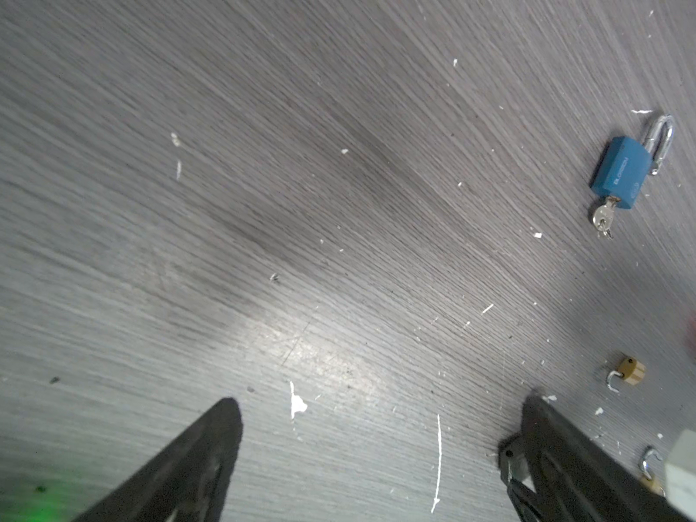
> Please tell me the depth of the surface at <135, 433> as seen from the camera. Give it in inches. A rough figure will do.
around 6 inches
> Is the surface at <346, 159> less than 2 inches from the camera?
no
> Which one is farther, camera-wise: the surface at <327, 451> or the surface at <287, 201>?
the surface at <327, 451>
